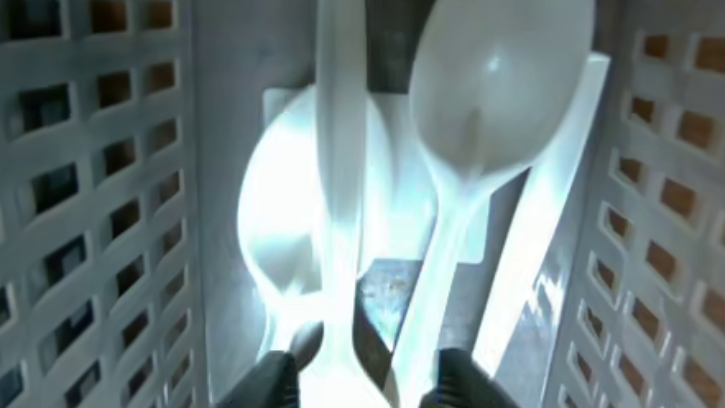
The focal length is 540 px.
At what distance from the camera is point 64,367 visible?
9.7 cm

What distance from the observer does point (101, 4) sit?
0.319ft

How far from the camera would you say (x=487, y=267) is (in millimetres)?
147

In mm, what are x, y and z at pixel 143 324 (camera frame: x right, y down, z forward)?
(-51, 28, 125)

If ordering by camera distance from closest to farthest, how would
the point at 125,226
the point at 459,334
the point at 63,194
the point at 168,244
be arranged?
the point at 63,194, the point at 125,226, the point at 168,244, the point at 459,334

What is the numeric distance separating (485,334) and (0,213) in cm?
12.0

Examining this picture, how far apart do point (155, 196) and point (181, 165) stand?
1.3cm

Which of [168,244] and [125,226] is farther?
[168,244]

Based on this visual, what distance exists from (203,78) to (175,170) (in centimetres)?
2.4

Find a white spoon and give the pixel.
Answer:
(341,102)

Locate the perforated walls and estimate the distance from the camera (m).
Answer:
(18, 150), 0.080 m

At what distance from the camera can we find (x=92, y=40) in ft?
0.315

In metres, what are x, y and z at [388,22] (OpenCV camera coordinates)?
(0.006, -0.043, 0.127)

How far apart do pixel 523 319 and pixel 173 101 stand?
0.363 ft

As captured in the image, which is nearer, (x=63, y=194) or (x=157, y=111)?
(x=63, y=194)

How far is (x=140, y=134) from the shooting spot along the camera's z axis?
0.376 feet

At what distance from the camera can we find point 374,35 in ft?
0.419

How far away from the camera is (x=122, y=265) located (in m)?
0.113

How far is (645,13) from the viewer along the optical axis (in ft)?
0.394
